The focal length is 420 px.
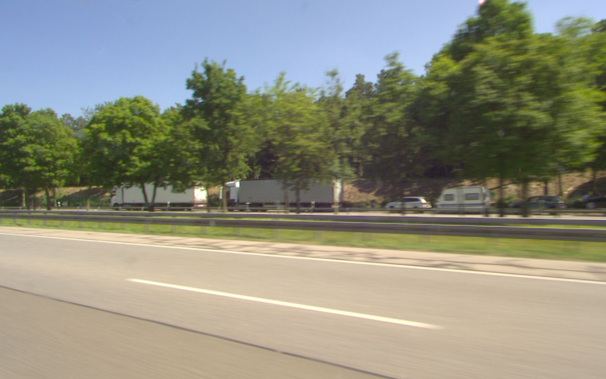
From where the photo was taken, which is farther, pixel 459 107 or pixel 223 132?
pixel 223 132

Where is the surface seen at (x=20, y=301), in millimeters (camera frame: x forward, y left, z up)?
(6568, 4090, -1580)

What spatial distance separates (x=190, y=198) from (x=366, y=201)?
24084mm

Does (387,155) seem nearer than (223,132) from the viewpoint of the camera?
Yes

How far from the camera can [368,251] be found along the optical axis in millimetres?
11992

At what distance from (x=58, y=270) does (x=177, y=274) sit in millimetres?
2849

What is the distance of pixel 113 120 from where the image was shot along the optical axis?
36.7m

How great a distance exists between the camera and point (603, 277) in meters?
7.56

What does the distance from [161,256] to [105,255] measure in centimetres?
169

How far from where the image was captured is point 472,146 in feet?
77.6

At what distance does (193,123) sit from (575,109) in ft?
84.1

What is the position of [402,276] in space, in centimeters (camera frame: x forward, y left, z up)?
(797, -191, -161)

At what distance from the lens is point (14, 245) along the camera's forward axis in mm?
15026

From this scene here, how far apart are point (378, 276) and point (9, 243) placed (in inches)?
536

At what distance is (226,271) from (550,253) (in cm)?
812

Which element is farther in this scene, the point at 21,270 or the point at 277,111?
the point at 277,111

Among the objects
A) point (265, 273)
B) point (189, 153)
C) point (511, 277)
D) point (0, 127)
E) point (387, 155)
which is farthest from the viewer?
point (0, 127)

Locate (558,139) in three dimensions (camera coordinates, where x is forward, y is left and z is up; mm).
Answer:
(17822, -11324, 2121)

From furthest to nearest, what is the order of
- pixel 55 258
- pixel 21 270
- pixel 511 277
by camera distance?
pixel 55 258
pixel 21 270
pixel 511 277

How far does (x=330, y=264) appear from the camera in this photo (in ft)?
31.7

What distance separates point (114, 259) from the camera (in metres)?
11.2

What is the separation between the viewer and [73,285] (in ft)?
25.8

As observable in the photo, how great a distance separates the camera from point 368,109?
27264mm
